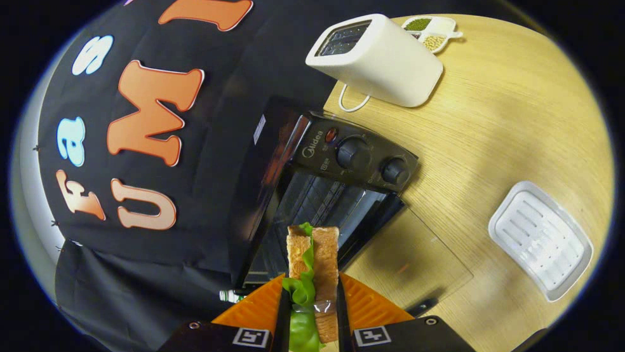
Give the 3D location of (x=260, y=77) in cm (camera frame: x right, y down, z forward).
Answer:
(-14.9, -32.9, 52.8)

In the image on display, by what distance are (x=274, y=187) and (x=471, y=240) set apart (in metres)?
0.24

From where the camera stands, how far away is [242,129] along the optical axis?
60.6 cm

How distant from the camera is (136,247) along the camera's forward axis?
2.283ft

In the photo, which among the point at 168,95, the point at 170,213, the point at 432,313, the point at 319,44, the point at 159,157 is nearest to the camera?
the point at 432,313

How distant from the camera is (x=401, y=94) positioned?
0.27m

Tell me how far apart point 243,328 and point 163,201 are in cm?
79.8

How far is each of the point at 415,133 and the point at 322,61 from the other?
19.8 centimetres

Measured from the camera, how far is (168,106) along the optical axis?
18.65 inches

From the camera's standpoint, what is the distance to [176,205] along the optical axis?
67.7 centimetres

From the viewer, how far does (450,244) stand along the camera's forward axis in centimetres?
20.5

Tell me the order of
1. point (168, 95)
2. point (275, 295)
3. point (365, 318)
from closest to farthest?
point (365, 318), point (275, 295), point (168, 95)

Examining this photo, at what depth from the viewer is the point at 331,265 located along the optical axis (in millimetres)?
122

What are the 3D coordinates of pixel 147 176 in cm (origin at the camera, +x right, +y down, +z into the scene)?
(-57.9, -1.3, 56.5)

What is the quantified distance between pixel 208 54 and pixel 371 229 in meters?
0.64

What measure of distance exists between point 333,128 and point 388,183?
0.372 ft

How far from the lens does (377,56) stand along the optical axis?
0.21 metres

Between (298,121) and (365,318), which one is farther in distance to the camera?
(298,121)

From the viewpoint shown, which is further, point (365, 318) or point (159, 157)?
point (159, 157)

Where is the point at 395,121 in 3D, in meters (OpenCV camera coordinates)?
(0.147, -0.114, 0.341)

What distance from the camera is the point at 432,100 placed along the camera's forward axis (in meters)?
0.28

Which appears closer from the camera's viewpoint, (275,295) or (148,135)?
(275,295)

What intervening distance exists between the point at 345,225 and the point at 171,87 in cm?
61.5
